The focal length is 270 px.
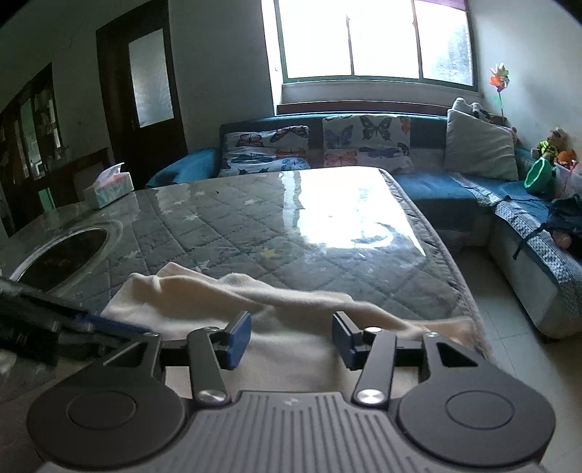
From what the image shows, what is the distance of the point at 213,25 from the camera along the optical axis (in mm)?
1486

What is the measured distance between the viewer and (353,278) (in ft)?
0.795

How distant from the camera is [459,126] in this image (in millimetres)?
1486

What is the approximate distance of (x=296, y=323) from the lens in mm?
180

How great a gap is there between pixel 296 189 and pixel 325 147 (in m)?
1.414

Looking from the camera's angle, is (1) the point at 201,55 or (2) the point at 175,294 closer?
(2) the point at 175,294

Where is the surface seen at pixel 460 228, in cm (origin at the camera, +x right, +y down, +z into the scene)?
(93.2, -12.7, 127.2)

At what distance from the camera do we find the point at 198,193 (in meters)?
0.523

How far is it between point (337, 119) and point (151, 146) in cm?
181.0

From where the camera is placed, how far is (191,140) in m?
2.026

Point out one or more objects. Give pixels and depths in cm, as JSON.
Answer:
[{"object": "blue sofa", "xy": [437, 186], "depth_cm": 135.0}, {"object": "tissue box", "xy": [109, 186], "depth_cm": 56.7}]

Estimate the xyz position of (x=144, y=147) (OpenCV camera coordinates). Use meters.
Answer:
(-1.469, -1.041, 2.292)

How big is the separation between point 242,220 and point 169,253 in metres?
0.114

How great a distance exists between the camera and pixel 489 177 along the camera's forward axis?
1.450 metres

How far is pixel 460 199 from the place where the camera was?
1204 mm

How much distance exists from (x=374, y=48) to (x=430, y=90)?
698mm

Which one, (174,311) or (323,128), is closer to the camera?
(174,311)

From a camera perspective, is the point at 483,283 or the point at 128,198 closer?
the point at 128,198
